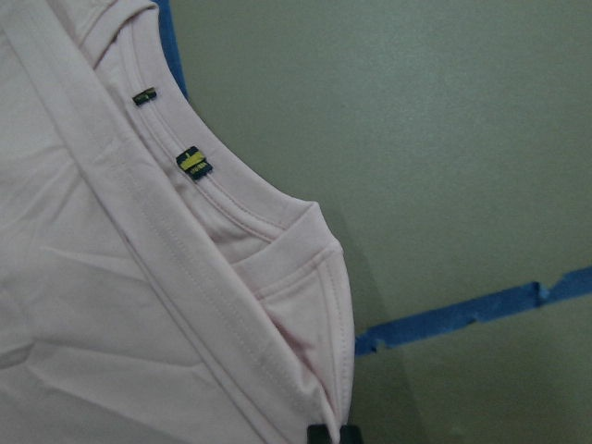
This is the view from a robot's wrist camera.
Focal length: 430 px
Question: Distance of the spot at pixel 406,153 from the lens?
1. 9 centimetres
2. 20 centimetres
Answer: 2.

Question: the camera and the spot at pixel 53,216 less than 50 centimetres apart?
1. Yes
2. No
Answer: 1.

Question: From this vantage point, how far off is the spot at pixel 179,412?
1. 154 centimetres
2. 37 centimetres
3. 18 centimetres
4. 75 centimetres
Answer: 3.

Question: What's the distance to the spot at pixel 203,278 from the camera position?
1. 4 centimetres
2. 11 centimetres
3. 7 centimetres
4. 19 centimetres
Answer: 4.

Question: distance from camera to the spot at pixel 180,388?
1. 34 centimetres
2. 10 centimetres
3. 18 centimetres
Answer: 3.

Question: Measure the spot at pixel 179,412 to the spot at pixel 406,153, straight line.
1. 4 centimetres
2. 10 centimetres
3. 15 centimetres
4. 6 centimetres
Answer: 3.

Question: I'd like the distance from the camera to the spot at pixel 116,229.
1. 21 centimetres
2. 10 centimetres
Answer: 1.

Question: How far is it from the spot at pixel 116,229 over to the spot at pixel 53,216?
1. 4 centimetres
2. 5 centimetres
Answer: 1.

